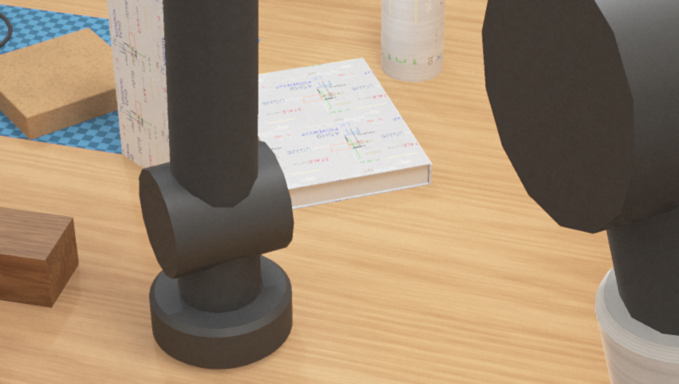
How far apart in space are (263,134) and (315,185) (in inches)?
3.19

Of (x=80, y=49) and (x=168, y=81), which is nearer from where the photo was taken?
(x=168, y=81)

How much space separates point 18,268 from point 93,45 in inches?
13.00

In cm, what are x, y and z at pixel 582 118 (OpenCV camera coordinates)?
(6.0, -1.8, 38.4)

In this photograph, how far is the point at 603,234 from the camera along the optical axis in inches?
45.50

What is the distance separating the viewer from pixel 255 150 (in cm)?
97.1

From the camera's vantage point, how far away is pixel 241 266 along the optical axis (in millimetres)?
1011

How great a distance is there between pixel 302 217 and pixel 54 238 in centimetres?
19.4

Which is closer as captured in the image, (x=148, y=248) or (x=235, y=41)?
(x=235, y=41)

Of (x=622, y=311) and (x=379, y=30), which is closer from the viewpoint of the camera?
(x=622, y=311)

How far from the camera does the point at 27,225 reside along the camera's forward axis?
109.7cm

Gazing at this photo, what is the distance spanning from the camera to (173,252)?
979 millimetres

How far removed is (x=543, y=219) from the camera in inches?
46.11

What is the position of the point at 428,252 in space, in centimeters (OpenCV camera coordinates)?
(6.5, 4.4, 113.8)

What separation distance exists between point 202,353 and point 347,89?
0.345 meters

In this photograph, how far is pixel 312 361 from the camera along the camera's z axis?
40.91 inches

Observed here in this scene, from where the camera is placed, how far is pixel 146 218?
1.022m
